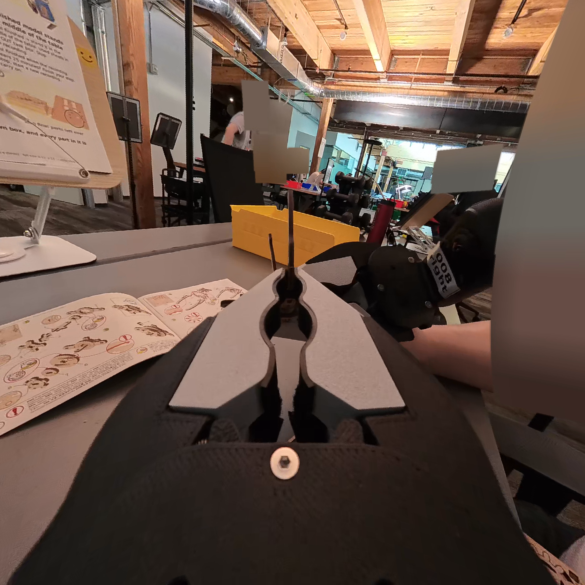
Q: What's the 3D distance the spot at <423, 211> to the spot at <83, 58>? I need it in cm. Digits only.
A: 128.6
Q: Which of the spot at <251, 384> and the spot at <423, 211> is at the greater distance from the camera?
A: spot at <423, 211>
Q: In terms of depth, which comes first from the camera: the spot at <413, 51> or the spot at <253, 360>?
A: spot at <253, 360>
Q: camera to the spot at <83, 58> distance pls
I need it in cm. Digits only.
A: 36.3
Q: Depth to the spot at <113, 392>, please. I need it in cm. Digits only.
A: 20.6
